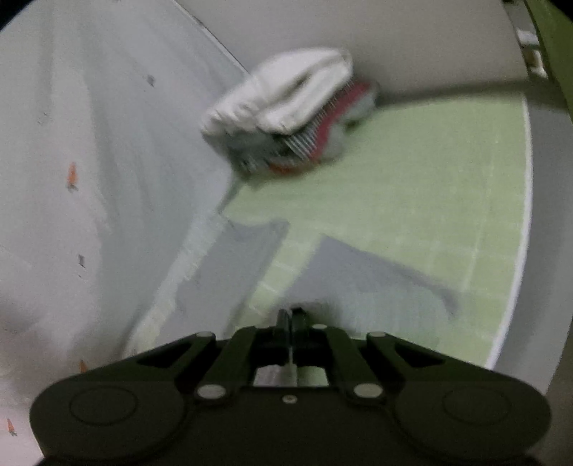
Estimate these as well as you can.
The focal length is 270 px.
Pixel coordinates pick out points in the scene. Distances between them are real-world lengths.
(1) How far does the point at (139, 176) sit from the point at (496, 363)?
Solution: Around 710 millimetres
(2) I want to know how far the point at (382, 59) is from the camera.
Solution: Around 438 millimetres
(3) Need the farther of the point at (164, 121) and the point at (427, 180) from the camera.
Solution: The point at (164, 121)
